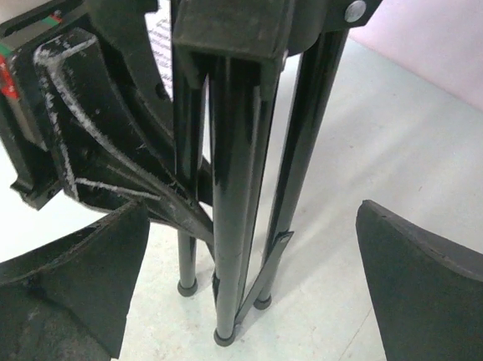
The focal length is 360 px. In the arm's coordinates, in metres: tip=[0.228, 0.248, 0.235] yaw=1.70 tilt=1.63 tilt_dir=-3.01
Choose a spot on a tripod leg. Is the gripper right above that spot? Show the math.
Tripod leg: pixel (320, 57)
Spot straight below the gripper: (231, 349)
Error right in the image ≈ 0.019 m
Error up in the image ≈ 0.026 m
Image right, in the arm's axes = (cos(yaw), sin(yaw)) = (cos(1.70), sin(1.70)) = (-0.129, 0.992)
Image up, in the arm's axes = (-sin(yaw), cos(yaw)) = (-0.992, -0.129)
Move = error right × image right + error up × image up = 0.019 × (-0.129, 0.992) + 0.026 × (-0.992, -0.129) = (-0.028, 0.015) m
Goal = tip + move = (0.228, 0.248) + (-0.028, 0.015) = (0.200, 0.263) m
Length of the move = √((-0.028)² + 0.015²) = 0.032 m
Lined up (within 0.02 m)? 0.032 ≥ 0.02, so no
